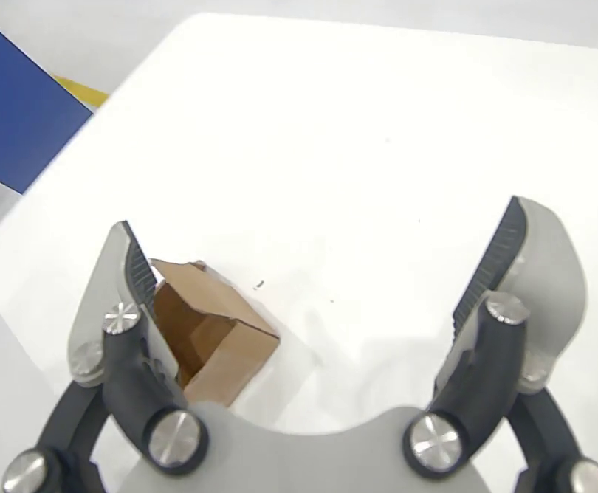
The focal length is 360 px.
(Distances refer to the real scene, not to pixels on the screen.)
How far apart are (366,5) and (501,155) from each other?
1.585 meters

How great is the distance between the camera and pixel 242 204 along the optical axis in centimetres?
40.9

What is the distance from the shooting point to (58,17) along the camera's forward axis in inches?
112.30

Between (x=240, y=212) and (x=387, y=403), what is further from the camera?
(x=240, y=212)

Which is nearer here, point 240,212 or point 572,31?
point 240,212

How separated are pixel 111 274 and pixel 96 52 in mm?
2904

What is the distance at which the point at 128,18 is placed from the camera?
2347 mm

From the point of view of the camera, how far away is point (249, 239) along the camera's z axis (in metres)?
0.385

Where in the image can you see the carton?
(220, 336)

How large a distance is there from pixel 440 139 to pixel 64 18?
12.325ft

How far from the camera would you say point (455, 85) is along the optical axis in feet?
1.250

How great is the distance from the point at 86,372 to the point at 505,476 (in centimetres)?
27.5

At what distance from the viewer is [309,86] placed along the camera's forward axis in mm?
454

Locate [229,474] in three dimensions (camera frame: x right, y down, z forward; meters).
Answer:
(-0.010, 0.035, 0.058)

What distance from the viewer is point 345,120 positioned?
410mm

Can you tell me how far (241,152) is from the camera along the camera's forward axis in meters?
0.444

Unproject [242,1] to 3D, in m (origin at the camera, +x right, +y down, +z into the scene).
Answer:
(-0.319, -1.450, 1.914)
